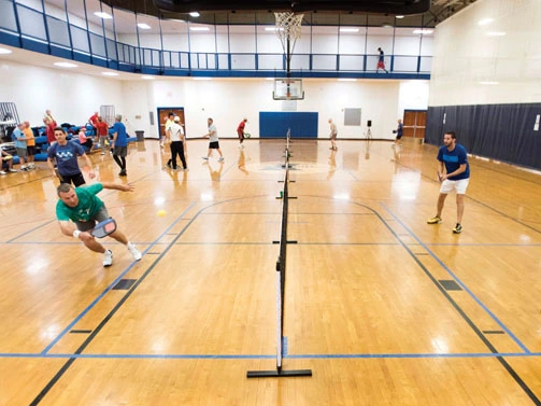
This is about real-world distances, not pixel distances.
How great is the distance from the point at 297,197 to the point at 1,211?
7.11m

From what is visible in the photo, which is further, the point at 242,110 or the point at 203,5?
the point at 242,110

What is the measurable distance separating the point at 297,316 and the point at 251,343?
0.71 m

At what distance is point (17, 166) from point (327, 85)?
866 inches

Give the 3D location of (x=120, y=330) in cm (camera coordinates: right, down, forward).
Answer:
(-161, 137, 419)

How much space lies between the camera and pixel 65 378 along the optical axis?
346cm

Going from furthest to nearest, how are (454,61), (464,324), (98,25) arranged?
(98,25)
(454,61)
(464,324)

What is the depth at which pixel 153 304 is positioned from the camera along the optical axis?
4.72 metres

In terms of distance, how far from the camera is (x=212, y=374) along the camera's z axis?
11.2ft

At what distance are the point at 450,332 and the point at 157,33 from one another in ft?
102

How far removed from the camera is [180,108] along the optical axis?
1207 inches

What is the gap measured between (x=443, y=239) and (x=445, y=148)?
1.74 meters

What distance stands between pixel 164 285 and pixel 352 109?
2793cm

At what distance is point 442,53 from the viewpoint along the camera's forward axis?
23.2m

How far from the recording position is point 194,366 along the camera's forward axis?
3.53 m

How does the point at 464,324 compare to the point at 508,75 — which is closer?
the point at 464,324

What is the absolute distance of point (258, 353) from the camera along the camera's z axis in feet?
12.1

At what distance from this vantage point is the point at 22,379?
137 inches

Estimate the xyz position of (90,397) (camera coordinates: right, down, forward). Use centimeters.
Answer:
(-147, 161, 321)

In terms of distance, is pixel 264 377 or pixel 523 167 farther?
pixel 523 167

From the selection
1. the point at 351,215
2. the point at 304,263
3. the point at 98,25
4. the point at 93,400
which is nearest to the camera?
the point at 93,400

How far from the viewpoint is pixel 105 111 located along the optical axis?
27119 millimetres

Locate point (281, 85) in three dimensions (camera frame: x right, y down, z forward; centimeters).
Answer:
(80, -815, 2597)
